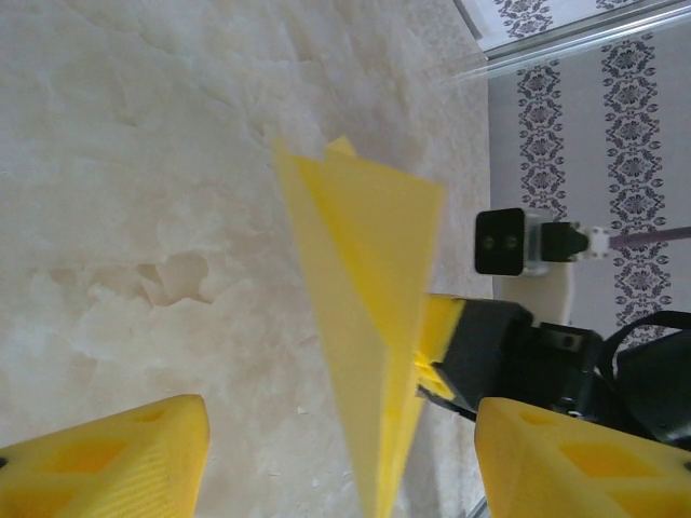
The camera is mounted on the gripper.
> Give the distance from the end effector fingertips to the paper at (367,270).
7.7cm
